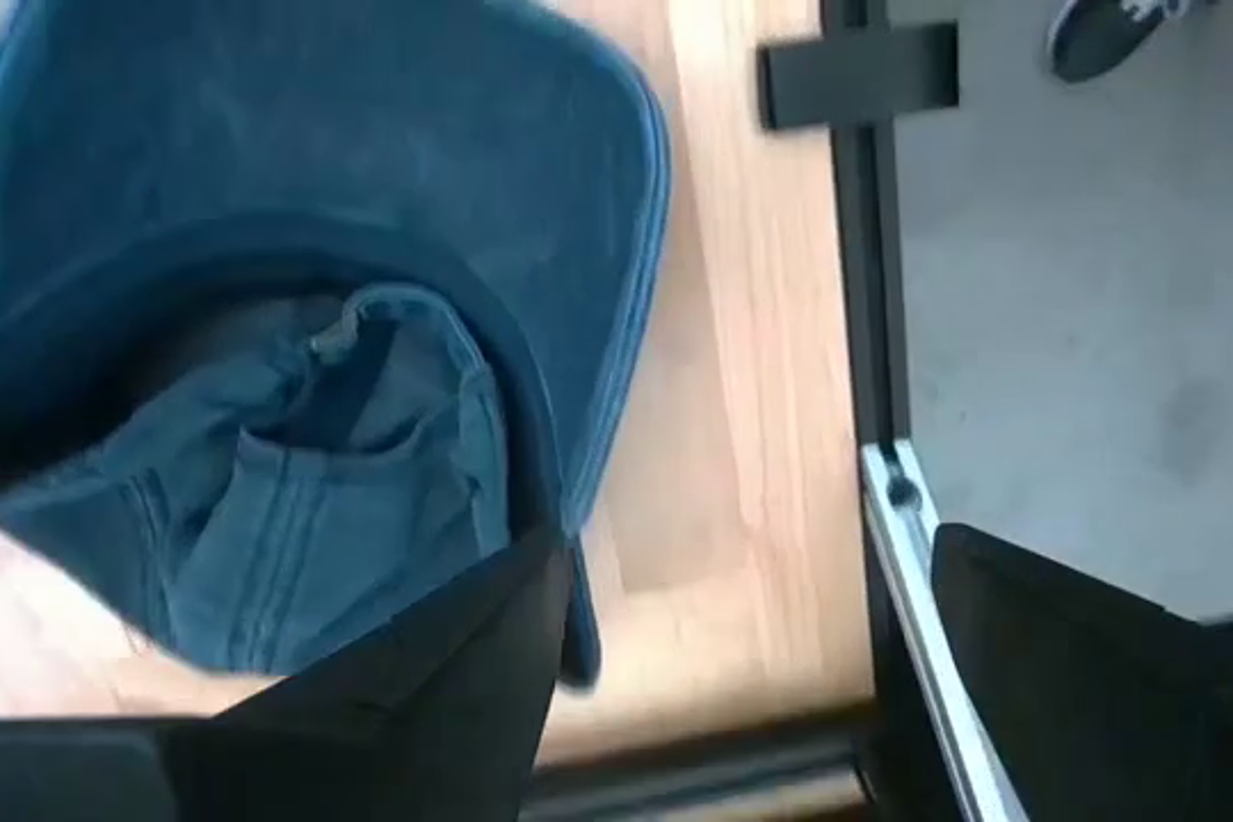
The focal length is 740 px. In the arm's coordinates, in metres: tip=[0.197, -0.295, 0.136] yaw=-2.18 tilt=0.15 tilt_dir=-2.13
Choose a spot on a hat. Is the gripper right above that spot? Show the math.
Hat: pixel (252, 158)
Where the gripper would land: (640, 328)
Error right in the picture ~ -0.108 m
Error up in the picture ~ 0.055 m
Picture right, in the arm's axes = (cos(yaw), sin(yaw)) = (cos(-2.18), sin(-2.18)) = (-0.572, -0.820)
Picture up, in the arm's axes = (-sin(yaw), cos(yaw)) = (0.820, -0.572)
Move = error right * picture right + error up * picture up = -0.108 * (-0.572, -0.820) + 0.055 * (0.820, -0.572) = (0.107, 0.057) m
New position = tip + move = (0.197, -0.295) + (0.107, 0.057) = (0.304, -0.238) m
Length of the move = sqrt(0.107**2 + 0.057**2) = 0.121 m
Lined up (within 0.02 m)? 0.121 >= 0.02, so no
